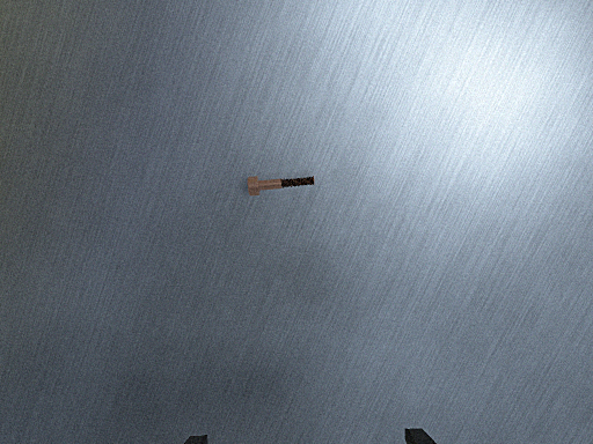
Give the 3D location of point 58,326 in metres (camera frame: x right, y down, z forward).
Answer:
(-0.125, 0.055, 0.234)

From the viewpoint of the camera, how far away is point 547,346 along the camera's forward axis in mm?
237

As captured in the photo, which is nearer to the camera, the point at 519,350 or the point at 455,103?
the point at 455,103

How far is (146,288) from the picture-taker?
0.23 meters

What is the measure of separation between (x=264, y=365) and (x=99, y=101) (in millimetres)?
157

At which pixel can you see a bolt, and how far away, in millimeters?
(275, 184), 212 millimeters

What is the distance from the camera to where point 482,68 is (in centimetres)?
20.9

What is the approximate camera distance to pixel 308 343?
0.775 feet

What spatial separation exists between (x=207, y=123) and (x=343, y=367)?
145mm

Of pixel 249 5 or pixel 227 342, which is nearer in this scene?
pixel 249 5

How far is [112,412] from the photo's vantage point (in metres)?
0.24

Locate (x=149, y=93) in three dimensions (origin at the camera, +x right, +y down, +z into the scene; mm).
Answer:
(-69, -61, 211)

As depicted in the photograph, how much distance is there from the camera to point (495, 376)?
240 mm

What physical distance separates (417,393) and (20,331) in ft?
0.70

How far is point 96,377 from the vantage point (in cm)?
24.0

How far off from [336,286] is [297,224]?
3.8cm

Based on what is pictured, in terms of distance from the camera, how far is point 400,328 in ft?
0.77

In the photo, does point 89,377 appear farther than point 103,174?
Yes
